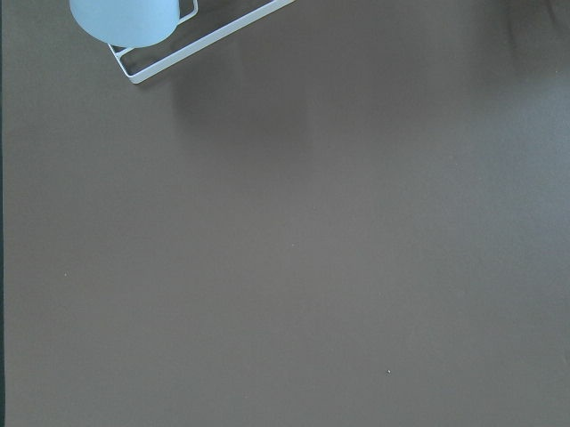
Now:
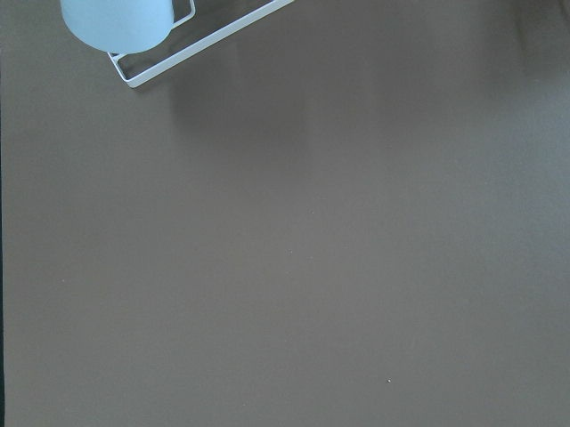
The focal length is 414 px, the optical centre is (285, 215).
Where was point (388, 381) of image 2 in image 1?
[388, 371]
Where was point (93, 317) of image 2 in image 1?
[95, 310]
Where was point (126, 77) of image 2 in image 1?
[129, 73]
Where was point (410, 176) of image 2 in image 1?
[407, 171]
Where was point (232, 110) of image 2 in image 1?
[233, 106]
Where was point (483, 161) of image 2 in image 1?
[477, 157]
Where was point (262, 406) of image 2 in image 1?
[264, 398]
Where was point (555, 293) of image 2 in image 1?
[547, 283]
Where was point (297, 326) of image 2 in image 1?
[298, 318]
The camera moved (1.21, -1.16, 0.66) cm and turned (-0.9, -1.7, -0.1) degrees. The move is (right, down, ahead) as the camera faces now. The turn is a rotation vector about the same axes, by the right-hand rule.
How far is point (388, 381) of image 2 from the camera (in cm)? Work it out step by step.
Match in image 1: (388, 371)
Lens distortion: small
With the camera's turn undone = (388, 371) rotated by (0.9, 1.7, 0.1) degrees = (400, 365)
Shift in y = 365 - 381 = -16 px
Pixels from centre = 365 - 215 = 150 px
Depth = (focal length * move down - pixels from centre * move ahead) / shift = (414 * (-1.16) - 150 * 0.66) / (-16) = (-480.24 - 99) / (-16) = -579.24 / (-16) = 36.2 cm
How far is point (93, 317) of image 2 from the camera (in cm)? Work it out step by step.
Match in image 1: (95, 310)
Lens distortion: small
With the camera's turn undone = (95, 310) rotated by (0.9, 1.7, 0.1) degrees = (110, 302)
Shift in x = 110 - 93 = 17 px
Pixels from centre = 110 - 285 = -175 px
Depth = (focal length * move right - pixels from centre * move ahead) / shift = (414 * 1.21 - (-175) * 0.66) / 17 = (500.94 - (-115.5)) / 17 = 616.44 / 17 = 36.3 cm
